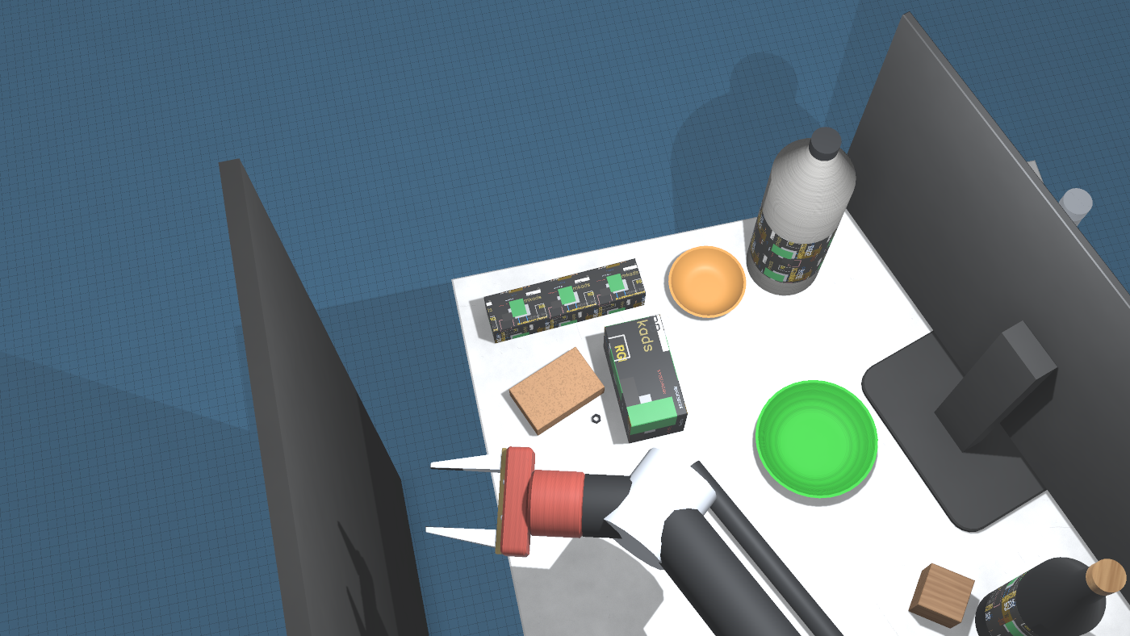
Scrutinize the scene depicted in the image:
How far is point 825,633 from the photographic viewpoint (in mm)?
1483

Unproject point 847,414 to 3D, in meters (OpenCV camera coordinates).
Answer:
(0.324, 0.110, 1.581)

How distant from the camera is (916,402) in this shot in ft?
5.21

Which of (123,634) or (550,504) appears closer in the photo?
(550,504)

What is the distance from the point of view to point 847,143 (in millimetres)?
2719

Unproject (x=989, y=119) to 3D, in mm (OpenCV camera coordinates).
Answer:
(374, -175, 1218)

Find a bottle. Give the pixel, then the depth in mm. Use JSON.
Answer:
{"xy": [1051, 600], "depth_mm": 1306}

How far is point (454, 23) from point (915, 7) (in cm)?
94.5

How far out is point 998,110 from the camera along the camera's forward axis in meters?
2.74

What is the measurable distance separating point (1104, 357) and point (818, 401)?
16.07 inches

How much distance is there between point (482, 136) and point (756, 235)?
4.108 ft

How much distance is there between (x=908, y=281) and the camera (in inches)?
60.43

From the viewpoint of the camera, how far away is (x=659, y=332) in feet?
5.10

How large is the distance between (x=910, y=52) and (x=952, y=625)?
624 mm

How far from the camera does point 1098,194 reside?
2675mm

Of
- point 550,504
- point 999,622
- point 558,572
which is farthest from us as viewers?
point 558,572

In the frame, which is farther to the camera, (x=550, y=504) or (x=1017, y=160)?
(x=550, y=504)

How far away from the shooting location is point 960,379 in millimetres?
1596
